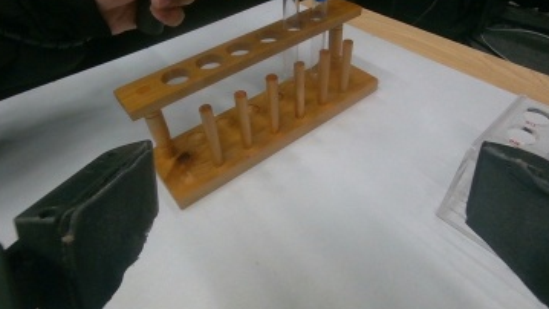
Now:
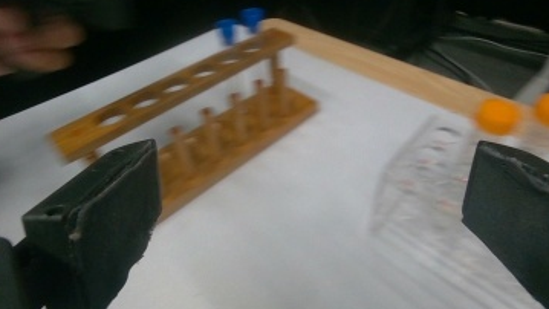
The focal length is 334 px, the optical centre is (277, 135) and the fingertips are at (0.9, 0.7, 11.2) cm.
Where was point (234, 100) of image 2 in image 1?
[299, 68]
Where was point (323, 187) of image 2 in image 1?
[385, 166]
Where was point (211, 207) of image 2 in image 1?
[266, 178]
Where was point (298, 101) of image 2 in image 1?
[358, 77]
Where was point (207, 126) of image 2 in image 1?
[267, 94]
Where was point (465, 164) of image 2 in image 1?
out of view
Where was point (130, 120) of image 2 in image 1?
[196, 81]
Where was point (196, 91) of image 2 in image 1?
[261, 56]
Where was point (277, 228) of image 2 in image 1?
[336, 205]
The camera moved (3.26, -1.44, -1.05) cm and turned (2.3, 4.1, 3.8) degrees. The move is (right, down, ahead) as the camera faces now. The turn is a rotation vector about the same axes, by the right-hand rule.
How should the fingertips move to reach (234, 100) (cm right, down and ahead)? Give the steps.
Same point in image 1: (299, 68)
Lens distortion: small
With the camera's turn undone = (299, 68) rotated by (-2.3, -4.1, -3.8) degrees = (271, 81)
Parallax in x = 271 - 234 = 37 px
Pixels from centre = 271 - 277 = -6 px
Depth = (focal length * move right - pixels from centre * move ahead) / parallax = (334 * 3.26 - (-6) * (-1.05)) / 37 = (1088.84 - 6.3) / 37 = 1082.54 / 37 = 29.3 cm
Right of the camera = (x - centre x) * depth / focal length = (234 - 277) * 29.3 / 334 = -3.8 cm
Down from the camera = (y - centre y) * depth / focal length = (100 - 135) * 29.3 / 334 = -3.1 cm
From the fingertips = (right, down, depth) - fingertips = (-3.8, -3.1, 29.3) - (0.9, 0.7, 11.2) = (-4.7, -3.8, 18.1) cm
Between the fingers? no
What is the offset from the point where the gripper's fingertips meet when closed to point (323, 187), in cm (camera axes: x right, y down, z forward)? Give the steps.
Same point in image 1: (385, 166)
Lens distortion: small
With the camera's turn undone = (385, 166) rotated by (-2.3, -4.1, -3.8) degrees = (362, 172)
Parallax in x = 362 - 323 = 39 px
Pixels from centre = 362 - 277 = 85 px
Depth = (focal length * move right - pixels from centre * move ahead) / parallax = (334 * 3.26 - 85 * (-1.05)) / 39 = (1088.84 - (-89.25)) / 39 = 1178.09 / 39 = 30.2 cm
Right of the camera = (x - centre x) * depth / focal length = (323 - 277) * 30.2 / 334 = 4.2 cm
Down from the camera = (y - centre y) * depth / focal length = (187 - 135) * 30.2 / 334 = 4.7 cm
From the fingertips = (right, down, depth) - fingertips = (4.2, 4.7, 30.2) - (0.9, 0.7, 11.2) = (3.3, 4.0, 19.0) cm
Between the fingers? no
